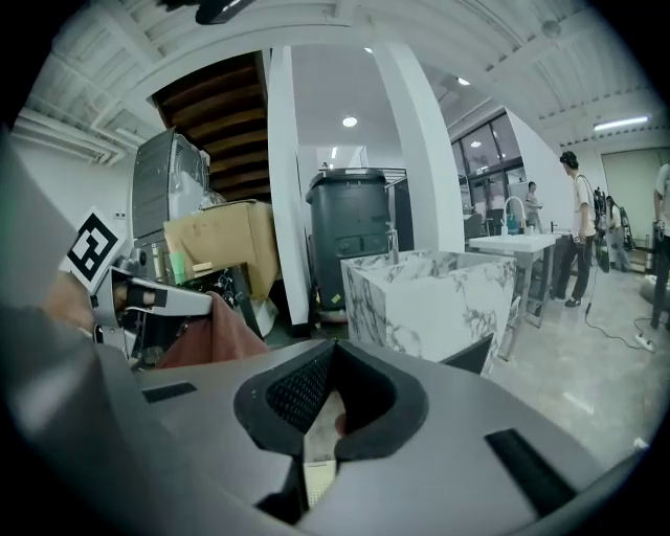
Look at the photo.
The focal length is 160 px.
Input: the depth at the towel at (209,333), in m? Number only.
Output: 0.150
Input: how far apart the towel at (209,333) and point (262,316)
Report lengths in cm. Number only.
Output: 100.1
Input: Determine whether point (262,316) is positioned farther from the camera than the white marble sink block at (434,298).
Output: Yes
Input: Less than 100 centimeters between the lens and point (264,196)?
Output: No
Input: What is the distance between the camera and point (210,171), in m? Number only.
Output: 1.725
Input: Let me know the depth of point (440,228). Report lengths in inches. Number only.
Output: 29.5
